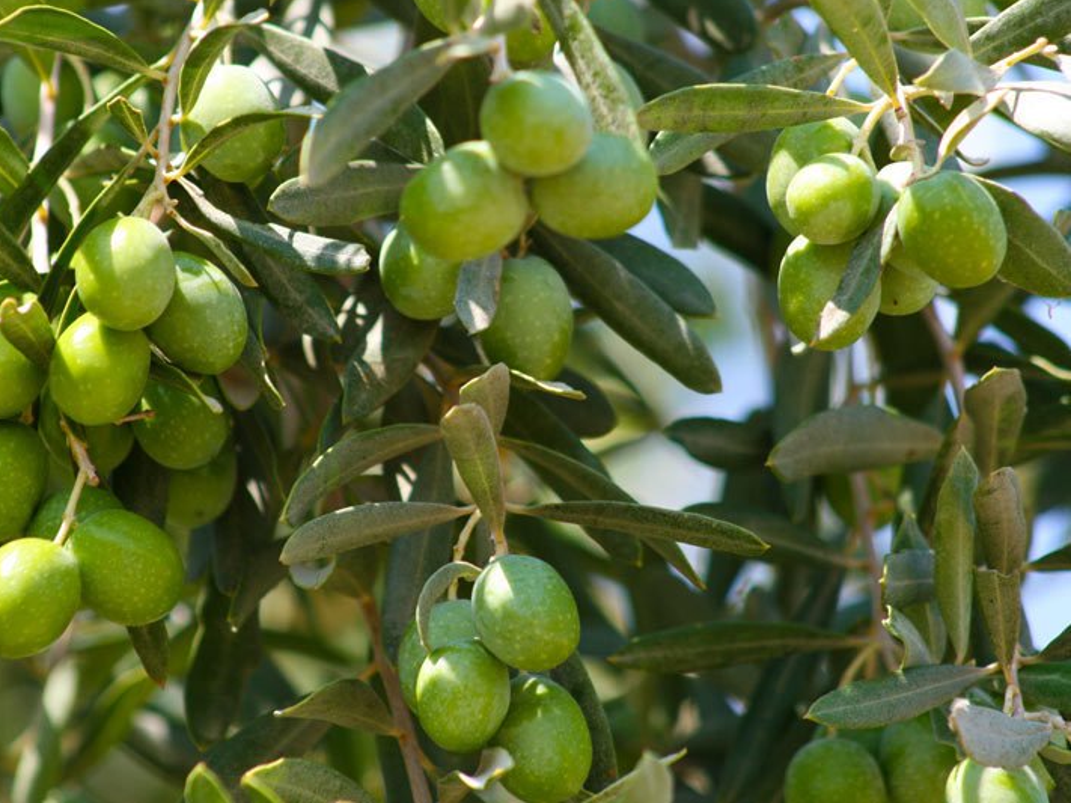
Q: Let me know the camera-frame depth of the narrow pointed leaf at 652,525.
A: 0.414 metres
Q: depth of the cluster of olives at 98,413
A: 0.390 metres
